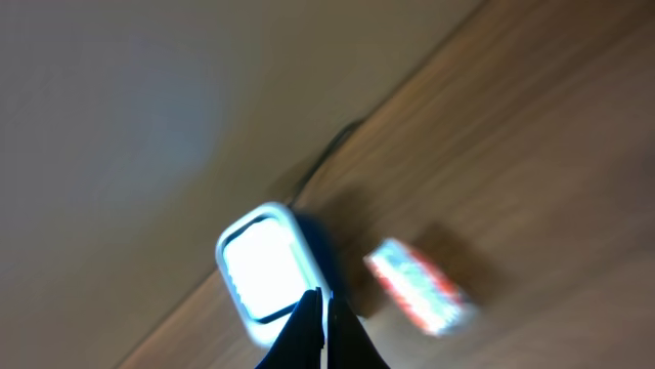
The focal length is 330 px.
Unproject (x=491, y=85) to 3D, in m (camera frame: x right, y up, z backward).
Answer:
(0.154, 0.090, -0.304)

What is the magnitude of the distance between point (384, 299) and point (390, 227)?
68mm

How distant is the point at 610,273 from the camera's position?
0.223 meters

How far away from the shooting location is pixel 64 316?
0.356 meters

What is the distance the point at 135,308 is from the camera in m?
0.409

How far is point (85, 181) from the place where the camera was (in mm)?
253

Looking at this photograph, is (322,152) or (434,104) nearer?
(434,104)

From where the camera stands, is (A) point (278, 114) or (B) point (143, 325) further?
(B) point (143, 325)

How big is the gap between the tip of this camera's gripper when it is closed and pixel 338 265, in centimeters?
25.0

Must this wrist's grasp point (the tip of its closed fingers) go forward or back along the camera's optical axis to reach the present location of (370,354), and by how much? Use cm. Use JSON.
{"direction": "back", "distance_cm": 3.5}

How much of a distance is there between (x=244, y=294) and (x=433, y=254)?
17.4cm

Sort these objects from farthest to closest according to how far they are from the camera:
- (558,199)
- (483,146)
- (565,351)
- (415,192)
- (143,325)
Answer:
(143,325) > (415,192) > (483,146) > (558,199) > (565,351)

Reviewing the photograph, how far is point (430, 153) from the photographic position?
12.58 inches

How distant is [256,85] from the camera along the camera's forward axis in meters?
0.265

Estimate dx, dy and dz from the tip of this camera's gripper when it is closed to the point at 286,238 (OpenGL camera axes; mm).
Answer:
(-33, -12, -190)

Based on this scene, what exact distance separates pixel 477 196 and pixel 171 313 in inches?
16.64

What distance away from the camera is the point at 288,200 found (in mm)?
399

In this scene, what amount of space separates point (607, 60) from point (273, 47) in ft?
0.854

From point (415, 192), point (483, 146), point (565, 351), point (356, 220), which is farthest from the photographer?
point (356, 220)

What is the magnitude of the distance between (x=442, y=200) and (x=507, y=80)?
0.123 meters

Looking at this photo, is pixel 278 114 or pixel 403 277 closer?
pixel 403 277

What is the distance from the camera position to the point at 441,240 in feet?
0.957

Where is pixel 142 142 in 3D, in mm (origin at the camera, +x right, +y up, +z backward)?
(-139, 31, -253)

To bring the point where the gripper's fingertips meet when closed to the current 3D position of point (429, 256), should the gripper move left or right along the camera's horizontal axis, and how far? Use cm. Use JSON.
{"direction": "right", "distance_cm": 9.3}

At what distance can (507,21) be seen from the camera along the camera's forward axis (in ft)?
1.025

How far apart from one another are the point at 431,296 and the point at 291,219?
0.130m

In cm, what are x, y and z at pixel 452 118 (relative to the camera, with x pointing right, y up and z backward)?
(12.3, 6.2, -31.6)
